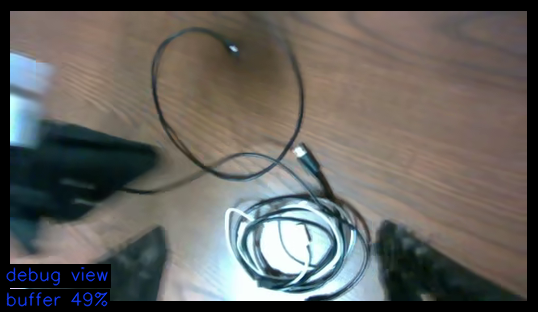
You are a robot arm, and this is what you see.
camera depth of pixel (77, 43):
51.5 cm
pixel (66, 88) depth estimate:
53.1 cm
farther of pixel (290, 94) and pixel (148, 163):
pixel (290, 94)
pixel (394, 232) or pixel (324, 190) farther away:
pixel (324, 190)
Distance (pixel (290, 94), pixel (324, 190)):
13.1 cm
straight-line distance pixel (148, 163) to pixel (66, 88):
46.2 cm
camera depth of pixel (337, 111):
32.1 cm
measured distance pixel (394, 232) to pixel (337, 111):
25.6 cm
